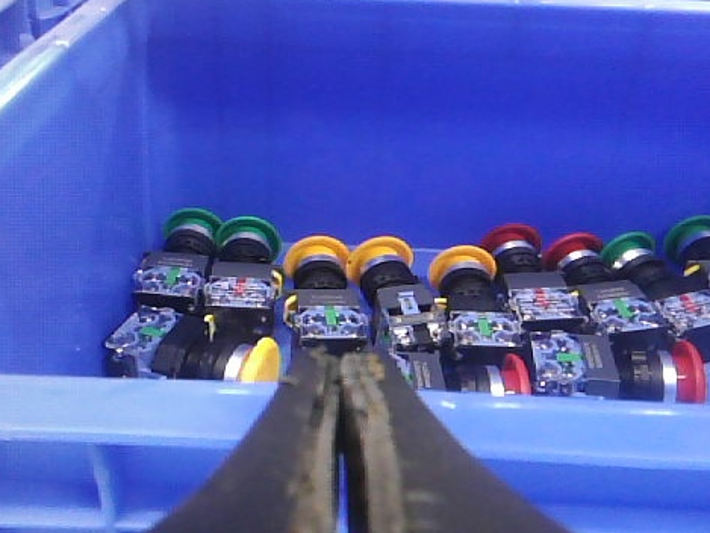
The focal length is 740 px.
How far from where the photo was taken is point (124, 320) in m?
0.39

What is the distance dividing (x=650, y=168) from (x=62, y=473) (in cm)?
39.5

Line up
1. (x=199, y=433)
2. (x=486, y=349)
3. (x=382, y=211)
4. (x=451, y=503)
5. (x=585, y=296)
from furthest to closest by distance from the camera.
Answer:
(x=382, y=211)
(x=585, y=296)
(x=486, y=349)
(x=199, y=433)
(x=451, y=503)

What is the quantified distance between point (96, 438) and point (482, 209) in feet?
1.18

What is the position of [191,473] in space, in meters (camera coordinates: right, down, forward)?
(-0.032, 0.040, 0.147)

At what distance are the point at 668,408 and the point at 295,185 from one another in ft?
1.08

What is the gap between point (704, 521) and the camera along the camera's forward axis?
0.524 ft

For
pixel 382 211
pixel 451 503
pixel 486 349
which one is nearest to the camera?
pixel 451 503

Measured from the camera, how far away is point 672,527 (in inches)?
6.27

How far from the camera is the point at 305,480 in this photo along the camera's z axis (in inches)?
3.12

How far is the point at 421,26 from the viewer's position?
0.40m

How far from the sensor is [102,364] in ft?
1.16

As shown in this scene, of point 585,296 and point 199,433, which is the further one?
point 585,296

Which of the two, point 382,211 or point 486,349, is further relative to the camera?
point 382,211

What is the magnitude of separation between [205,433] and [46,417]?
0.03m

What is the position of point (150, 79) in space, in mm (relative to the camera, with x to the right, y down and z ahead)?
(-113, -104, 408)

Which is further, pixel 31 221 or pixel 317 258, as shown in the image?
pixel 317 258

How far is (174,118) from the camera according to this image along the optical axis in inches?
16.79

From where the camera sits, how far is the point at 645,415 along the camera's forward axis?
144 millimetres

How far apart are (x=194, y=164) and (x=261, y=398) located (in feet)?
1.07

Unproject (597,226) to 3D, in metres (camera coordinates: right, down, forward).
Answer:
(0.151, -0.025, 0.470)

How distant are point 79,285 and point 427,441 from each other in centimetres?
26.8

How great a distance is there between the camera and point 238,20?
0.40 m
